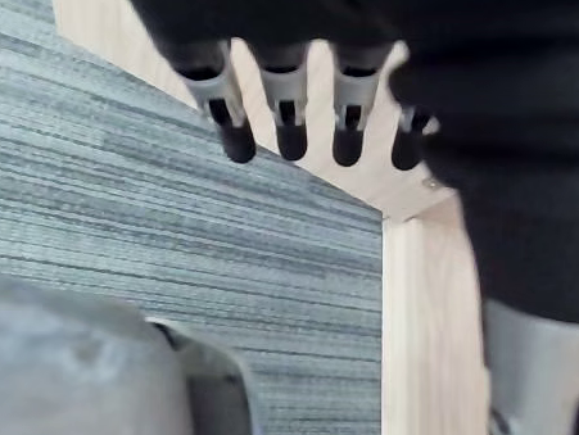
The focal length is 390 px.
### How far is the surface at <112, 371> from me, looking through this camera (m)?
0.060 m from the camera.

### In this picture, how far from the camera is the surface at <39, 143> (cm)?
Approximately 42.0 cm.

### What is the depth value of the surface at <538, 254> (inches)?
It's roughly 1.6 in from the lens.

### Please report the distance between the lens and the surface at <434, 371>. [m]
It's roughly 0.429 m from the lens.

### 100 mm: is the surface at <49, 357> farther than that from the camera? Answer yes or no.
no

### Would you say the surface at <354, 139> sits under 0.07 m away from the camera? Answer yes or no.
no

